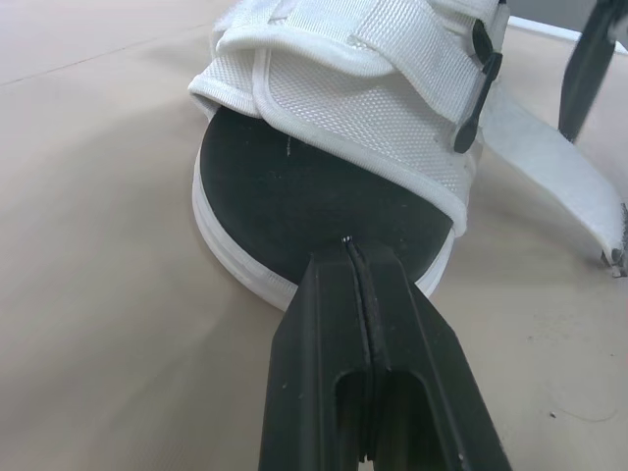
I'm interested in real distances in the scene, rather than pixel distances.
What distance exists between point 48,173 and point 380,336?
0.15 meters

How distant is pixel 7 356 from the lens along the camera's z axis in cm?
9.8

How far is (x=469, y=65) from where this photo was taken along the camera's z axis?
115 mm

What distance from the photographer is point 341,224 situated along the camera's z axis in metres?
0.11

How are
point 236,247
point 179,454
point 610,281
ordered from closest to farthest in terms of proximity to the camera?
point 179,454, point 236,247, point 610,281

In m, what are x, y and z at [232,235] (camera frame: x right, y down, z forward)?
(-0.025, 0.001, 0.113)

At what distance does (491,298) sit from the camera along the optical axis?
0.14 meters

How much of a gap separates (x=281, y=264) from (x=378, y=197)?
0.113ft

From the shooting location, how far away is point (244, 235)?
11.1 cm

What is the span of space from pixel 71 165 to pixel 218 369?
0.373ft

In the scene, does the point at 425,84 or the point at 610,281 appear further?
the point at 610,281

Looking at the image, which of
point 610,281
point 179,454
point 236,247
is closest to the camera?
point 179,454

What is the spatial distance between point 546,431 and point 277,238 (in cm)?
9.1

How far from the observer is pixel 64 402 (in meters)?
0.09

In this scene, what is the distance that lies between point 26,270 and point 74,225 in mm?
22

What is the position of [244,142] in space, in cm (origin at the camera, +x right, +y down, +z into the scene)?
(-2.3, -2.9, 12.4)

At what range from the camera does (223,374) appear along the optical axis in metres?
0.10

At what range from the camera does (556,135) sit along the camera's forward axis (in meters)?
0.14

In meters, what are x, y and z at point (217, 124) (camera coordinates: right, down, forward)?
(-0.033, -0.037, 0.129)

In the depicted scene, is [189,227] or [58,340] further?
[189,227]

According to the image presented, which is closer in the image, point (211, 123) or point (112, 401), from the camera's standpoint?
point (112, 401)

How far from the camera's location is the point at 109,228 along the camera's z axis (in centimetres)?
13.3

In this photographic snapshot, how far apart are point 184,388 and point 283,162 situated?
69mm
